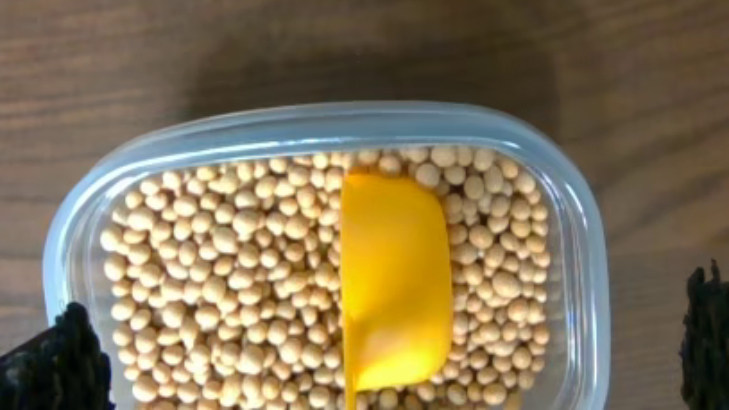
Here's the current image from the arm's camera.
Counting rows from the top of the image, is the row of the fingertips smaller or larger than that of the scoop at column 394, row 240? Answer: The row number is larger for the fingertips.
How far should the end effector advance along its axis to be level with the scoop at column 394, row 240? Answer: About 68 mm along the axis.
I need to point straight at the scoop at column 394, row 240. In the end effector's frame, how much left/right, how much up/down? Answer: Go 5 mm right and 24 mm down.
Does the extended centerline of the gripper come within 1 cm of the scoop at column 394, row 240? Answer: no
